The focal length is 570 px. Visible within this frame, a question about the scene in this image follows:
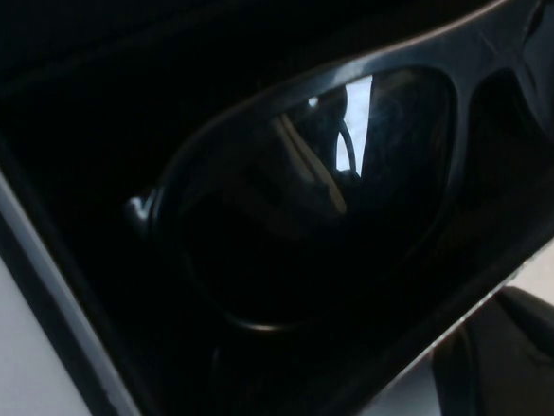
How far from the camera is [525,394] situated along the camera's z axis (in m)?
0.075

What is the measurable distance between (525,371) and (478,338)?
11 millimetres

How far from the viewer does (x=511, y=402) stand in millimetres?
73

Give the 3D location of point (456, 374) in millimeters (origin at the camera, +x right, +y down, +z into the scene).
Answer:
(31, 29, 100)

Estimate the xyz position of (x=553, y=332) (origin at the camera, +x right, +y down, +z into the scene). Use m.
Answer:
(0.044, 0.020, 0.093)

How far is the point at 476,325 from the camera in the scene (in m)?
0.096

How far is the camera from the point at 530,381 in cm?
7.9

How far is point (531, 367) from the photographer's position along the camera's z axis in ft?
0.271

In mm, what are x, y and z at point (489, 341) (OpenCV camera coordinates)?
(33, 21, 90)

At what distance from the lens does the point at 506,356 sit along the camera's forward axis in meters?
0.085

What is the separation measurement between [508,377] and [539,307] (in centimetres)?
2.6

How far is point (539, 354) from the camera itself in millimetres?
86

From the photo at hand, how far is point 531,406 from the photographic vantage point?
0.072 m

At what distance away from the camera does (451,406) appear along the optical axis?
0.339ft
